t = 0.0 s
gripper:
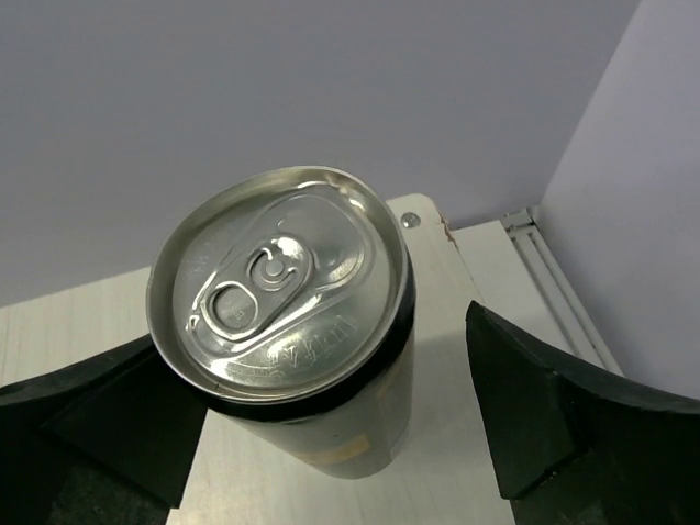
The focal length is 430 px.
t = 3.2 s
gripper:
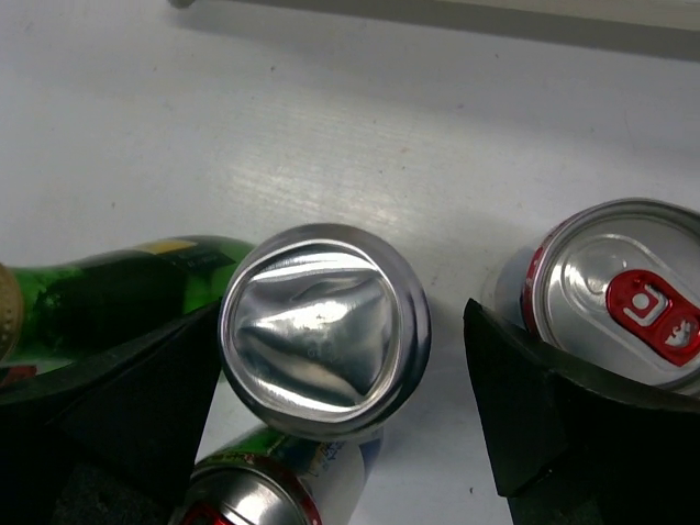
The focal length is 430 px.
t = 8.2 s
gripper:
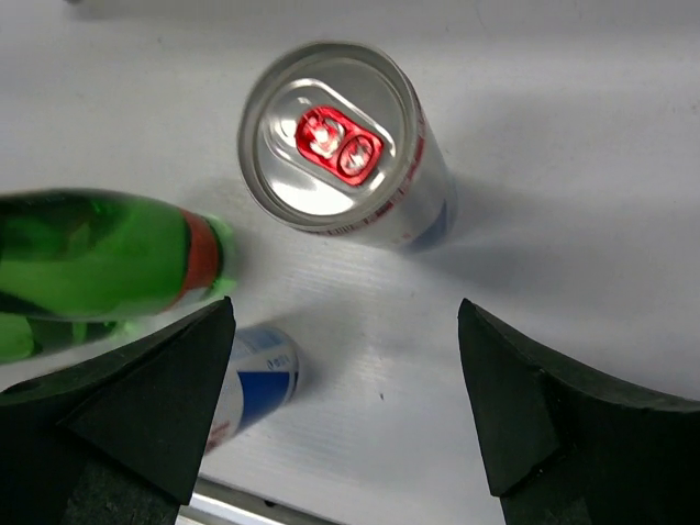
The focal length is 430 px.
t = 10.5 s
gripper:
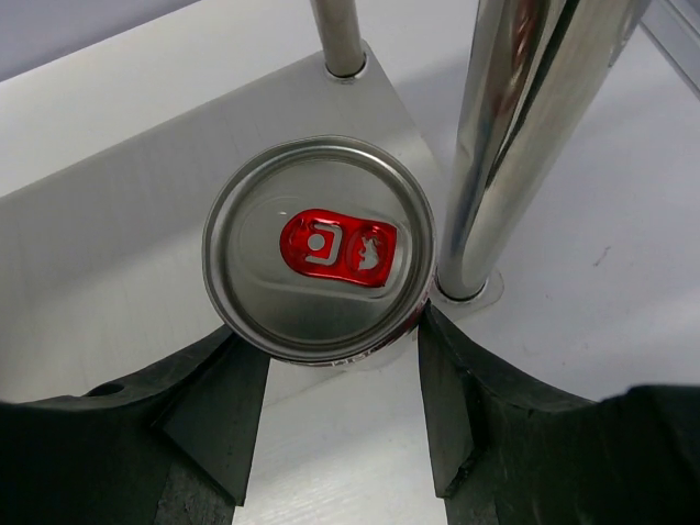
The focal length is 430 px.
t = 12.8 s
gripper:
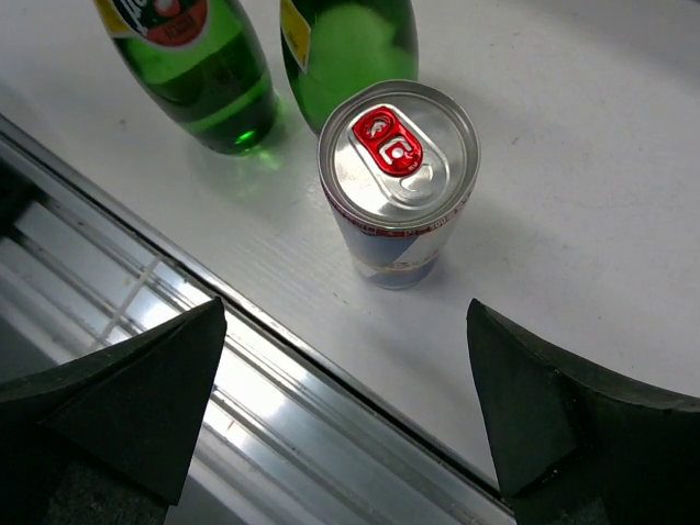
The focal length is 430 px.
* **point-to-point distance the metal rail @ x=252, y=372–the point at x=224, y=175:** 13.0 centimeters
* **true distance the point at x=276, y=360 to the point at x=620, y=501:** 21.5 centimeters
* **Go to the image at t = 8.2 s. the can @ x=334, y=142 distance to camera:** 11.2 centimeters
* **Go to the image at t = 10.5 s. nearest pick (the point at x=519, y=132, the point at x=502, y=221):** The point at x=519, y=132
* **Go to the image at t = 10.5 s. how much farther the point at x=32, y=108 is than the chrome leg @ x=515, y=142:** 30.8 centimeters
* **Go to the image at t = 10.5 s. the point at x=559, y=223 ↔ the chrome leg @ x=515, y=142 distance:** 23.8 centimeters
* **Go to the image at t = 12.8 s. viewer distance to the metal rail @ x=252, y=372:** 26.0 centimeters
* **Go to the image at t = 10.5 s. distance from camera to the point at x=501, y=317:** 28.4 centimeters
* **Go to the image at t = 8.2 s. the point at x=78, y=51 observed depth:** 32.1 centimeters
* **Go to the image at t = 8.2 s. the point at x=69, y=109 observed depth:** 32.1 centimeters
